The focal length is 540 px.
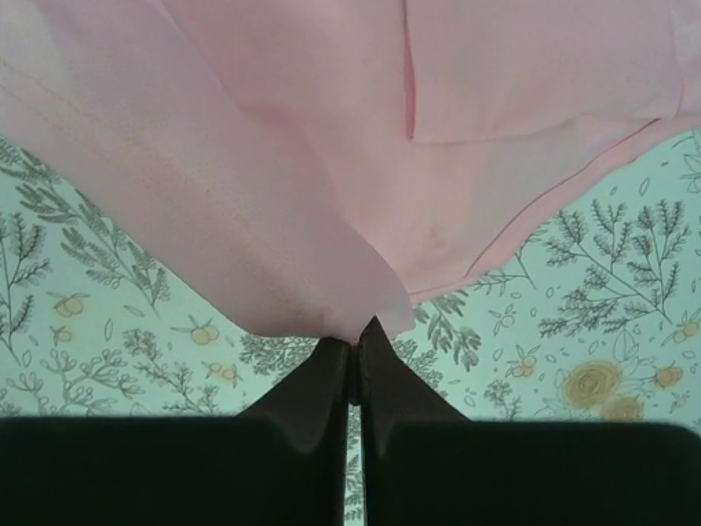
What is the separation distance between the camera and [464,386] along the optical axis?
33.8 cm

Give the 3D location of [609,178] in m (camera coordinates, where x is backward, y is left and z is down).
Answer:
(-0.281, -0.137, -0.045)

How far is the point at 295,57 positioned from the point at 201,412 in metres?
0.210

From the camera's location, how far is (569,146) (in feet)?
0.871

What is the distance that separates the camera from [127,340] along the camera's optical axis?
0.962ft

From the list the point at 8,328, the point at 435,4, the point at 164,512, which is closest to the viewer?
the point at 164,512

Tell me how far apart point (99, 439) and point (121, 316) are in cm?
27.3

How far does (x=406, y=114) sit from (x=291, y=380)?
0.184m

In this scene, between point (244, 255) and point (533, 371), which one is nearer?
point (244, 255)

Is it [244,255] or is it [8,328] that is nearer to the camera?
[244,255]

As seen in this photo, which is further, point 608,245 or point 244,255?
point 608,245

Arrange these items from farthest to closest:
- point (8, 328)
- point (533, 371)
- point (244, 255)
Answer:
point (533, 371) > point (8, 328) > point (244, 255)

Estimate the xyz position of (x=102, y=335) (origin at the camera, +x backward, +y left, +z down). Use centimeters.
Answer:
(-29.0, 13.2, 3.8)

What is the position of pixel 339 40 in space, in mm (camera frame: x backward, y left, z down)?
(-233, 5, -97)

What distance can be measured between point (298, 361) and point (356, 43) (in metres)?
0.175

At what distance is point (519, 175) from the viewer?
0.895 feet

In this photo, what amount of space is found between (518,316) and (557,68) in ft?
0.461

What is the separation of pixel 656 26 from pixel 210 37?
20.0 cm

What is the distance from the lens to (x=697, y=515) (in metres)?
0.030

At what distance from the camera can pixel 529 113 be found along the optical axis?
0.840ft

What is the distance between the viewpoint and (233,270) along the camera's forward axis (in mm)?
141

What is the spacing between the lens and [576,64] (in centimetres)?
24.5

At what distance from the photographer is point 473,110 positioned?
254 mm
